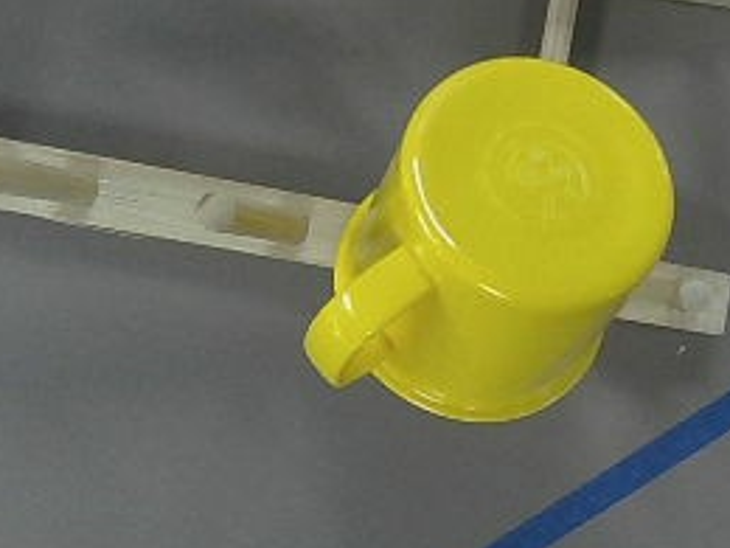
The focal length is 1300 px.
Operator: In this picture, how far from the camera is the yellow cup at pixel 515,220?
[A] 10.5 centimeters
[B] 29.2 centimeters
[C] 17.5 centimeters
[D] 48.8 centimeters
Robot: [B]
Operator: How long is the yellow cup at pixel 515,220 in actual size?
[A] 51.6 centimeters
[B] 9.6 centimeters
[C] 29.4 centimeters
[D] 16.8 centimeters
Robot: [B]
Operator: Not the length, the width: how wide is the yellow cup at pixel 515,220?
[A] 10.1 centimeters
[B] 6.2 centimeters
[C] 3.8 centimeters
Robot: [B]
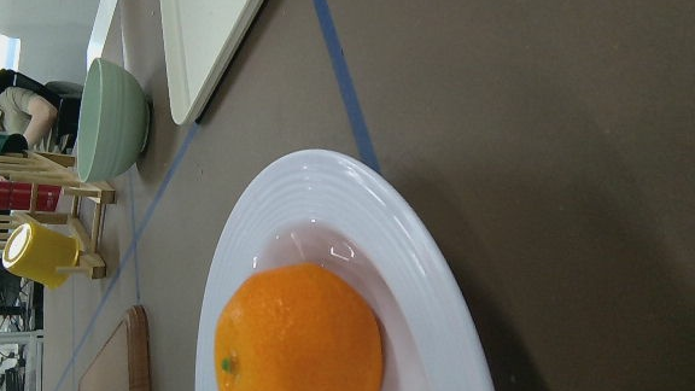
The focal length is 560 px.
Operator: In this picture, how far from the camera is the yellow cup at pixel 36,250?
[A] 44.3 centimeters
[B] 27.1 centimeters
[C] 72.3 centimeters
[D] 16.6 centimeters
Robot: [C]
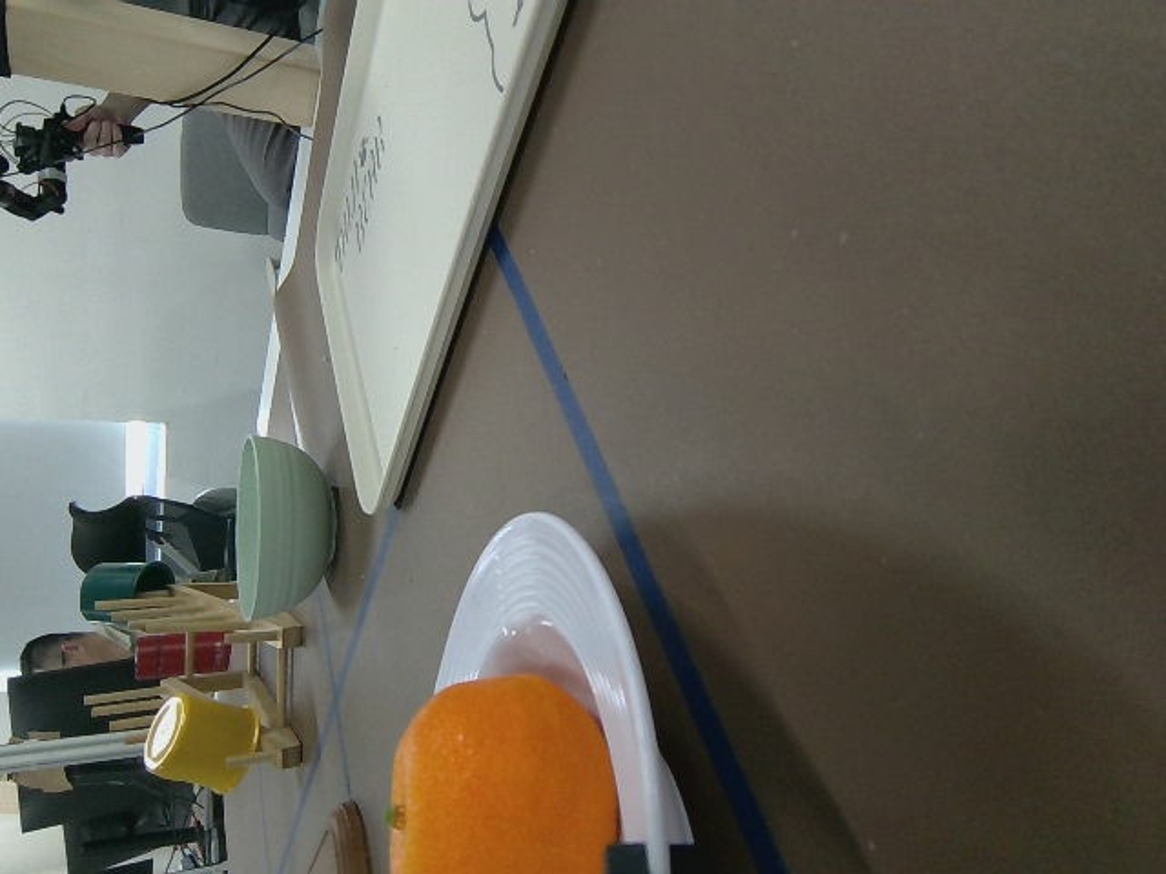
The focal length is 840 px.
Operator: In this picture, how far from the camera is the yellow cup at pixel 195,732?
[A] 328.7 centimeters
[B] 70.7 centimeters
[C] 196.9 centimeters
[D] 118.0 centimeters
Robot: [B]
